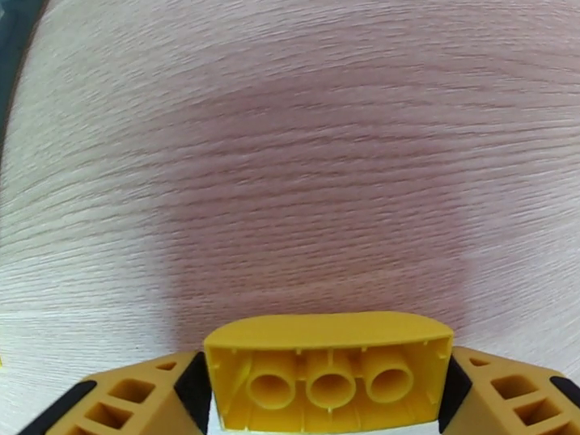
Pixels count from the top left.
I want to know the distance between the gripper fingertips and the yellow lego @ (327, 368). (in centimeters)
~1.5 cm
